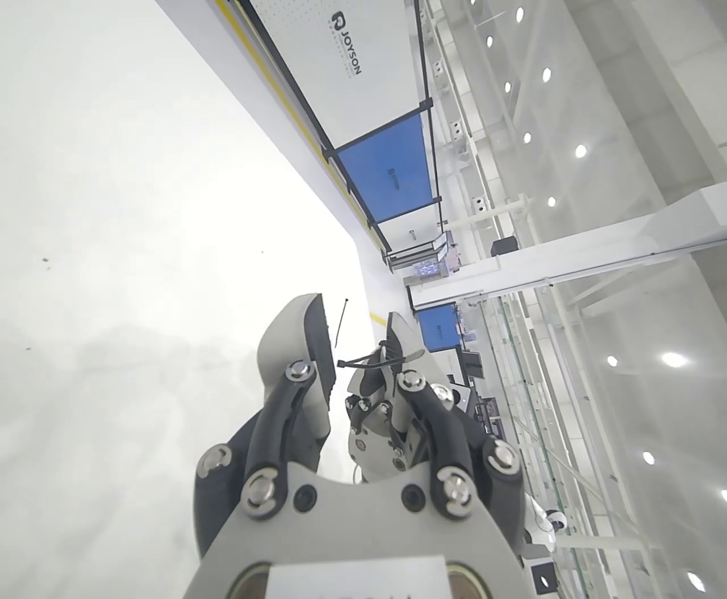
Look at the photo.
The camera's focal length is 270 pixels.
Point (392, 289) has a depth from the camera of 367.1 cm.
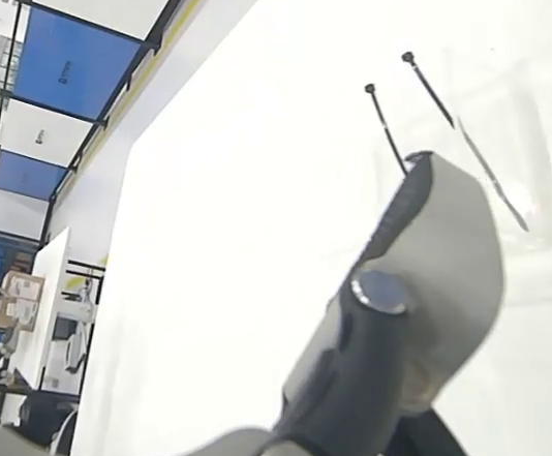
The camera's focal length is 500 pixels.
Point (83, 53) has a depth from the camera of 317.2 cm.
